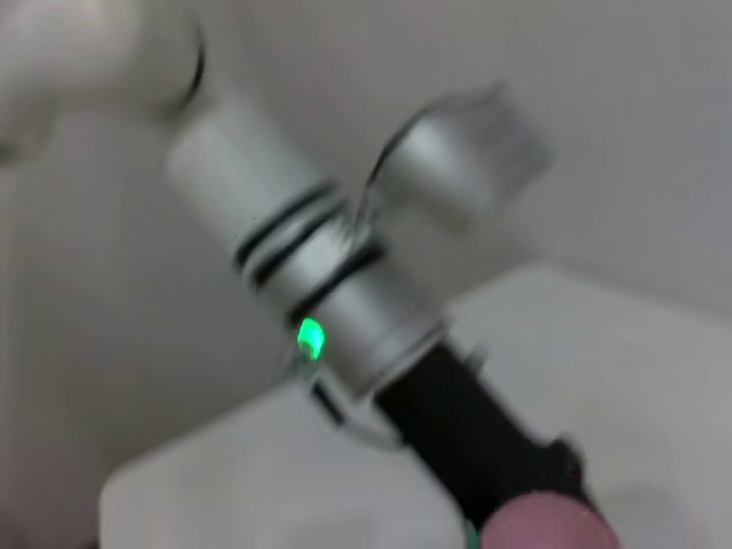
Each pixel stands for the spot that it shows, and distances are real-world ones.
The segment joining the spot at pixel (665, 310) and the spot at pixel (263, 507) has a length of 16 inches.
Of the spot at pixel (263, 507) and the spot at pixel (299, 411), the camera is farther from the spot at pixel (299, 411).
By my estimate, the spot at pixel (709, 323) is 24 inches from the camera.
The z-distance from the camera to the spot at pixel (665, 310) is 25 inches.
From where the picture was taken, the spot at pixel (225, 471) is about 26 inches away.
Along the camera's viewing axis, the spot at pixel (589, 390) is 22 inches out.
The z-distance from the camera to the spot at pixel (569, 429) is 21 inches.
